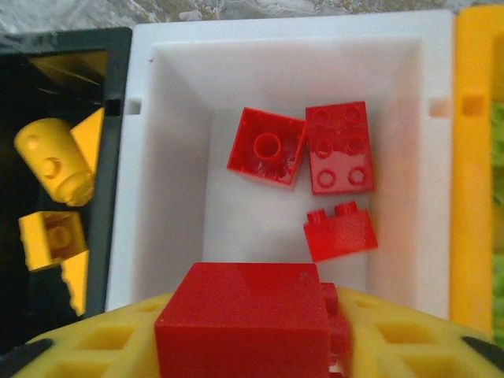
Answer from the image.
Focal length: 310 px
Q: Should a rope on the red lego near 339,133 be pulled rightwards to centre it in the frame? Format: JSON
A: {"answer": "no"}
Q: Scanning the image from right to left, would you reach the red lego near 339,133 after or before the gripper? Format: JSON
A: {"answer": "before"}
